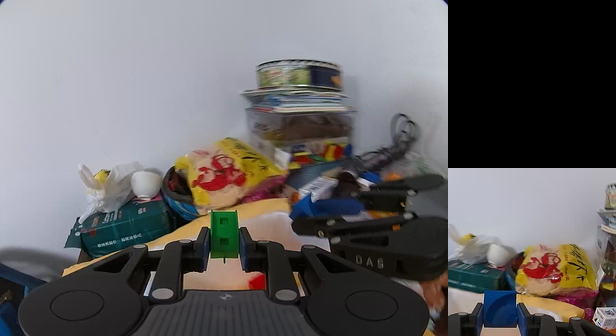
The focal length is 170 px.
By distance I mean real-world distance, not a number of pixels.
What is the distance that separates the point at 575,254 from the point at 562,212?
0.197 metres

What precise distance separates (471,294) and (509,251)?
39.3 cm

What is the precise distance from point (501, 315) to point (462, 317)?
38 millimetres

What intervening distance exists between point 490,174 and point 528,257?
1.326 ft

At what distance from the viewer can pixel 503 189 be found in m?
0.664

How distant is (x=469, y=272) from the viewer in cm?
57.3

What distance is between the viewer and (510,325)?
0.397 feet

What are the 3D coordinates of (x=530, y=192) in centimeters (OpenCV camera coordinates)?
(-0.1, -24.0, 65.4)

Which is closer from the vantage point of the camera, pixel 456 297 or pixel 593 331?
pixel 593 331

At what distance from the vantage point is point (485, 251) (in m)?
0.644

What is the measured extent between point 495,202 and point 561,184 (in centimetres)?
28.3

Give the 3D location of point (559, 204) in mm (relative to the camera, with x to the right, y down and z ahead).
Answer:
(113, -186, 649)

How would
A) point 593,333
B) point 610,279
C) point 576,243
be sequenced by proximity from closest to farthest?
1. point 593,333
2. point 610,279
3. point 576,243

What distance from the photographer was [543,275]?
0.468 metres

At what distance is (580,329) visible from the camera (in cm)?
7.9

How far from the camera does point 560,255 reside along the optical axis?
1.699ft

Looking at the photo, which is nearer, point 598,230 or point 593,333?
point 593,333

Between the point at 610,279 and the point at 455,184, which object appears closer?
the point at 610,279

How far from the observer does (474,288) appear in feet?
1.862

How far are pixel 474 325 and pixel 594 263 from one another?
54.0 centimetres

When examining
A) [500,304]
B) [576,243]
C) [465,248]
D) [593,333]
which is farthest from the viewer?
[576,243]

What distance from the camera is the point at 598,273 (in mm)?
447

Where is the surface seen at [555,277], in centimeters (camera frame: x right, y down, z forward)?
(6.5, 6.7, 46.0)
